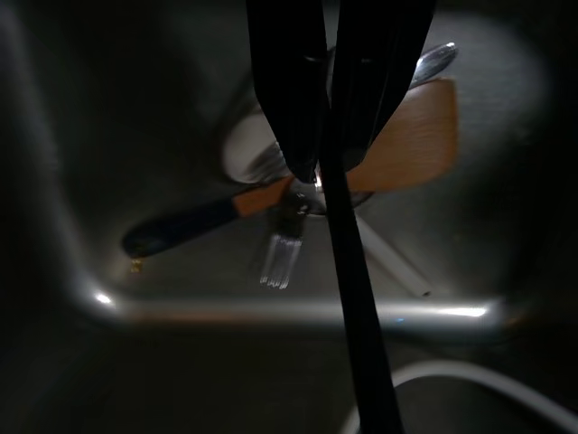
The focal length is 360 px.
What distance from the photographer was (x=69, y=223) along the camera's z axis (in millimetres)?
283

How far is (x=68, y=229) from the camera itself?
28.4 centimetres

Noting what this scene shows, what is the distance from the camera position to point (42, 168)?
260 mm

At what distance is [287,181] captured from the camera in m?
0.262
